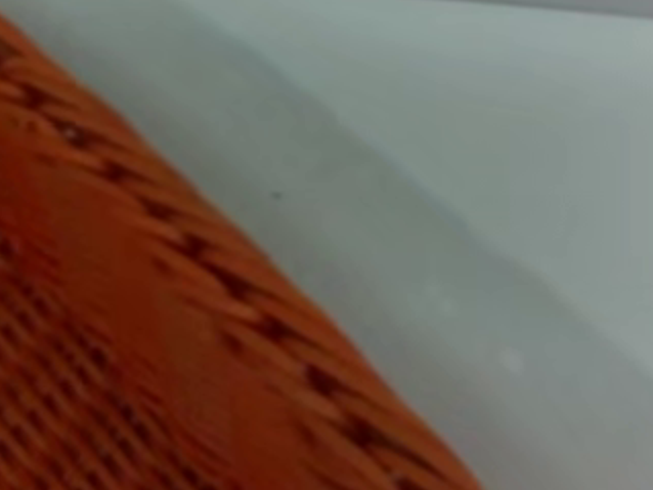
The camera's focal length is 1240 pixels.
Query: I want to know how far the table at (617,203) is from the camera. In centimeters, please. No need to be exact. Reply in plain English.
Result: The camera depth at the table at (617,203) is 29 cm.
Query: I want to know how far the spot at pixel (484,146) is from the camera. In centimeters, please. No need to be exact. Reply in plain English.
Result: The camera depth at the spot at pixel (484,146) is 30 cm.
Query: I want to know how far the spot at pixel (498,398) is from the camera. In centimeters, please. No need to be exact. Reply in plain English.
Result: The camera depth at the spot at pixel (498,398) is 28 cm.
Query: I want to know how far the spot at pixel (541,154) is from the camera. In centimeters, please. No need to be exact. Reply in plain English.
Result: The camera depth at the spot at pixel (541,154) is 30 cm.
